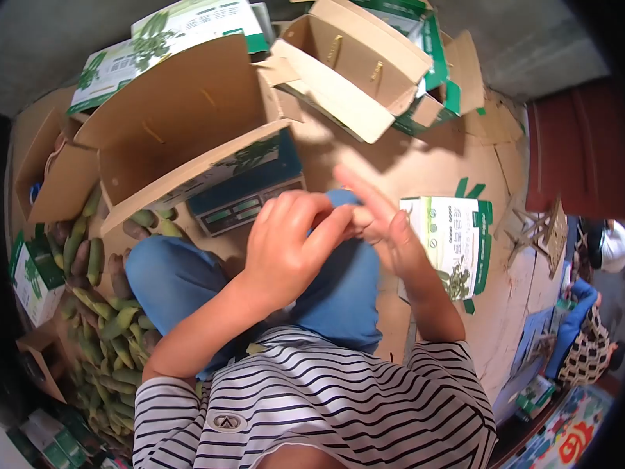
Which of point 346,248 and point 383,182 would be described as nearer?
point 346,248

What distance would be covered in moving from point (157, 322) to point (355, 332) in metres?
0.341

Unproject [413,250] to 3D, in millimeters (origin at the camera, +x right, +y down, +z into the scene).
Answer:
(90, 14, 201)

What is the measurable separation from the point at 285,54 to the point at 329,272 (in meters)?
0.506

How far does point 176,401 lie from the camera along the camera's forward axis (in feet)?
0.664

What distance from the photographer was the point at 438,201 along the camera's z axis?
673 mm

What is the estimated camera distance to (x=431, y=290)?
0.250 metres

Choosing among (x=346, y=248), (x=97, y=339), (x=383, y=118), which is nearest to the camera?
(x=346, y=248)

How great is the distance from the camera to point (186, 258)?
13.98 inches

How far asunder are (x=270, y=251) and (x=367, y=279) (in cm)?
18.4

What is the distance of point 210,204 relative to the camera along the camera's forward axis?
618mm

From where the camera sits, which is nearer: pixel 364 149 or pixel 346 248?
pixel 346 248

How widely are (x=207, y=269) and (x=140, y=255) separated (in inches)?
5.04

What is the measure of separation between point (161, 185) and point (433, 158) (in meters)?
0.889

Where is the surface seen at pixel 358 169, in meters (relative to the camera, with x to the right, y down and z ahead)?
(0.154, -0.213, 0.766)

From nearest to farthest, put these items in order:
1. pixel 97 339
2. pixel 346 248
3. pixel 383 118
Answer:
1. pixel 346 248
2. pixel 383 118
3. pixel 97 339

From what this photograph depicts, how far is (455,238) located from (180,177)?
0.773 m

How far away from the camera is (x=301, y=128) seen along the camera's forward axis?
0.730 metres

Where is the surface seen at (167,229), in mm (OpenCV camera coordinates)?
(-460, -17, 669)

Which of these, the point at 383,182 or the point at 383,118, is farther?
the point at 383,182

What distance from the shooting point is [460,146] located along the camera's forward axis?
32.61 inches

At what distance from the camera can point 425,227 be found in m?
0.669

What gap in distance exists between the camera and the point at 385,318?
2.922 feet
